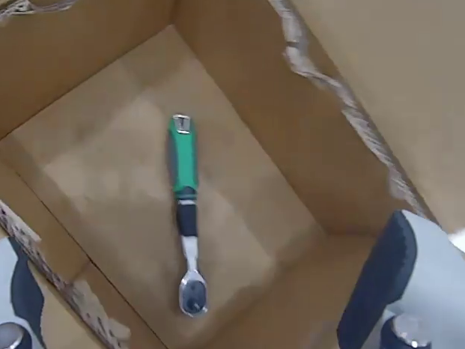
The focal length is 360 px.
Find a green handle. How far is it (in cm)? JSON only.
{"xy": [184, 177], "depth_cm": 35.9}
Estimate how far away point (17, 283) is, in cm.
10.0
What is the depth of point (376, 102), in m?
0.250
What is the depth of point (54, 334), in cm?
19.7
